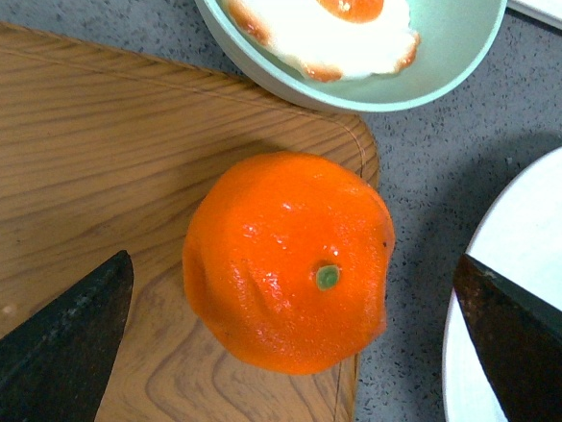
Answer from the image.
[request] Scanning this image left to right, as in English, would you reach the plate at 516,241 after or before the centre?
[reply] after
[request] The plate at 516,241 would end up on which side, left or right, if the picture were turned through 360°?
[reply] right
